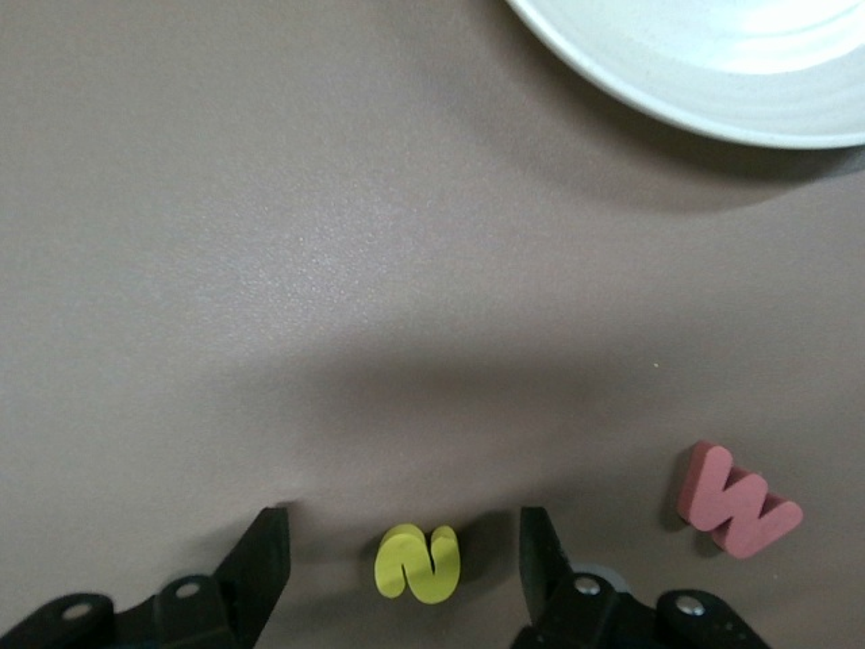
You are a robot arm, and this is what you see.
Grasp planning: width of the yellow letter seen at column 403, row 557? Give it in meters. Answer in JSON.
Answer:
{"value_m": 0.024}
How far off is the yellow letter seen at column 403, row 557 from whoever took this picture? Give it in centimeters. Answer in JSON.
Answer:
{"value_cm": 14.9}
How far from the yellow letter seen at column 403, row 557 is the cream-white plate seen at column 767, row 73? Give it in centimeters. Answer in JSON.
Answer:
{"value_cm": 17.5}
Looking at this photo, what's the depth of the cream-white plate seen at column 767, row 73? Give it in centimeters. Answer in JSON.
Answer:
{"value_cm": 15.0}
